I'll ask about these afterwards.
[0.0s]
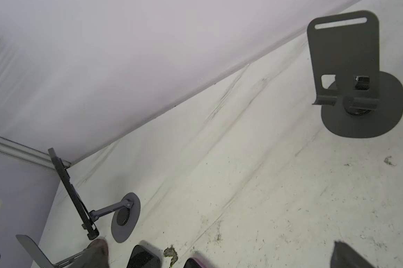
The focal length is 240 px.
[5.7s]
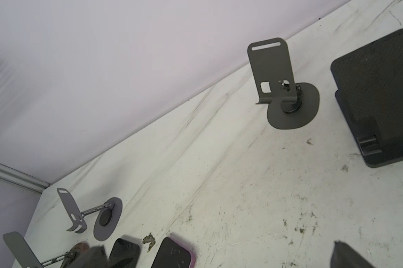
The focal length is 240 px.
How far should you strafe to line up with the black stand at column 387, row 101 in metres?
right by 0.168 m
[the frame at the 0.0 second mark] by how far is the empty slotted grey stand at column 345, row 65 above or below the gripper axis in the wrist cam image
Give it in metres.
up by 0.033 m
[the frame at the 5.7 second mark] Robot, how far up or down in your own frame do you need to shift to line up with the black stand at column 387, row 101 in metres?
up by 0.002 m
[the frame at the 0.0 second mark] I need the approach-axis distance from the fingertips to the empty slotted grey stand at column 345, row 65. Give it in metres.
0.154 m
